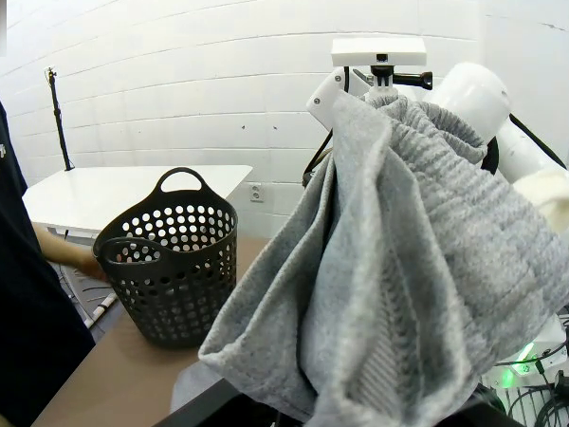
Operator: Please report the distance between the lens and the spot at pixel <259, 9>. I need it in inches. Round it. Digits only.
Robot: 56
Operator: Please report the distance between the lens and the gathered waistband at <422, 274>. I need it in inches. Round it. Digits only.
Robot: 3
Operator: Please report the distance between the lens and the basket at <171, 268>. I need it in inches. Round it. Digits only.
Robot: 17
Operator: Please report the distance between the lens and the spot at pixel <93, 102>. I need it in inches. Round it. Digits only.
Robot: 72
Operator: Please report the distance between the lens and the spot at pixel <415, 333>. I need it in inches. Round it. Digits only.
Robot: 3
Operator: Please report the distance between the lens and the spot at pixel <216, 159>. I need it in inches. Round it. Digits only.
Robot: 71
